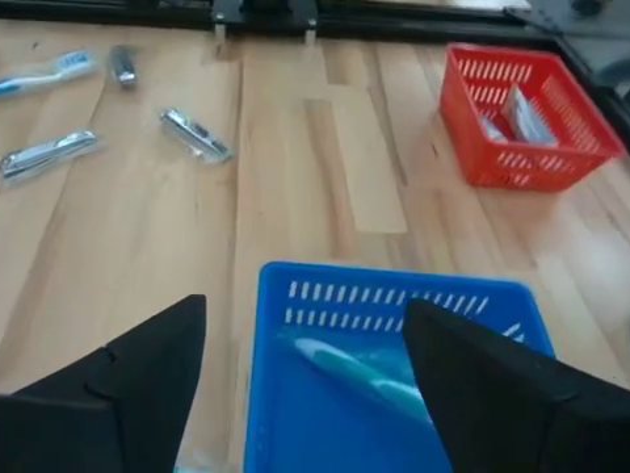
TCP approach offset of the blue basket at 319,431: 8.7 centimetres
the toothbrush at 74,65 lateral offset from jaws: 21.2 centimetres to the left
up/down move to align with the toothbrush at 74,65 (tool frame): 6.9 centimetres up
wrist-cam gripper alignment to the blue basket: 1.5 centimetres to the right; 12.6 centimetres down
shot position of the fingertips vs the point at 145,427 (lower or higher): higher
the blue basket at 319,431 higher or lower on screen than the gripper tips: lower
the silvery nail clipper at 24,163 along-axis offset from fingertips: 23.8 centimetres
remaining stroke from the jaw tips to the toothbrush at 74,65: 36.5 centimetres
